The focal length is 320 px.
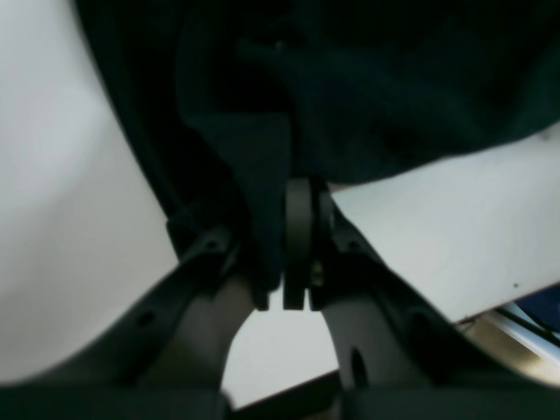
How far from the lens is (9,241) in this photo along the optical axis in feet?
0.595

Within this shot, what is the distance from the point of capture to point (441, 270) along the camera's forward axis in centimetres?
18.9

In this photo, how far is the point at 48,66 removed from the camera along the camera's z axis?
16.6 centimetres

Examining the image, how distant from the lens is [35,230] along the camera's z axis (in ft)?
0.593

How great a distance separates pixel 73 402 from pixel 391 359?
52 mm

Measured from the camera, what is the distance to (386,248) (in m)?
0.187

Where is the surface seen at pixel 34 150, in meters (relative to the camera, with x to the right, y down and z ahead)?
(-0.132, -0.032, 0.173)

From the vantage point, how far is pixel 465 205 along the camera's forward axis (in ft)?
0.603

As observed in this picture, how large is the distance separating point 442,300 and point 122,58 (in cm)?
22.2

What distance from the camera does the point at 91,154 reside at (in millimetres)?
174

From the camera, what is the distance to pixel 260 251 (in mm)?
97

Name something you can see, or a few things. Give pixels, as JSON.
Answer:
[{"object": "t-shirt", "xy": [375, 87]}]

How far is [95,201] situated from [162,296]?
136mm

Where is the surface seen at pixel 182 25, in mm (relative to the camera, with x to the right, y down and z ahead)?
(-46, -88, 153)

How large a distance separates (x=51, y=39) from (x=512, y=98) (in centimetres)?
24.8
